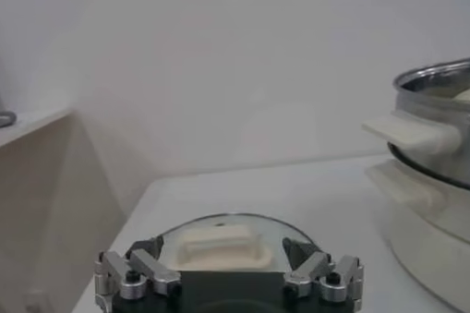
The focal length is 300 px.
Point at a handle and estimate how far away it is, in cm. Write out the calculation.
Pixel: (427, 137)
Edges: (367, 121), (458, 146)
Apparent size = √((458 - 367)² + (146 - 121)²) = 94 px
True size ≈ 8.3 cm
Depth = focal length · true size / apparent size = 300 · 8.3 / 94 = 26.5 cm
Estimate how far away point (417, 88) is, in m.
0.382
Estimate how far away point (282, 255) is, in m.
0.430
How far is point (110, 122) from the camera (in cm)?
72.9
